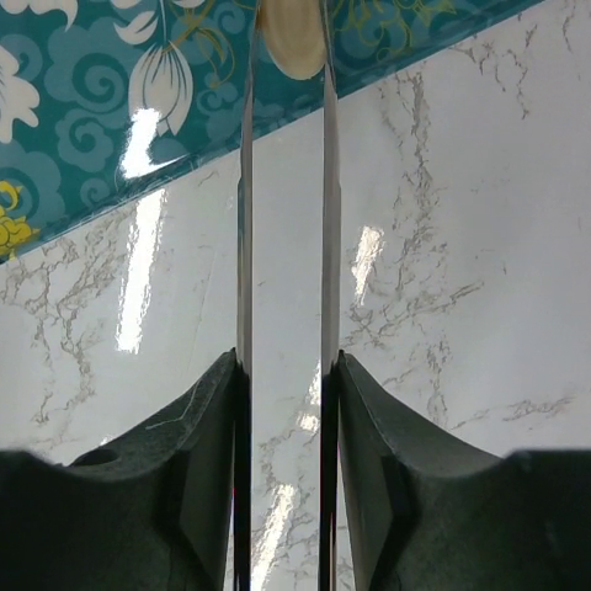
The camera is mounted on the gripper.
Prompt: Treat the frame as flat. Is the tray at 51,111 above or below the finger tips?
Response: above

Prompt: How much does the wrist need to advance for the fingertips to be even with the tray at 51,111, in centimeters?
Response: 14.1 cm

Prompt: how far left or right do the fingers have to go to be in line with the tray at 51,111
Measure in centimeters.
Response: left by 11.6 cm

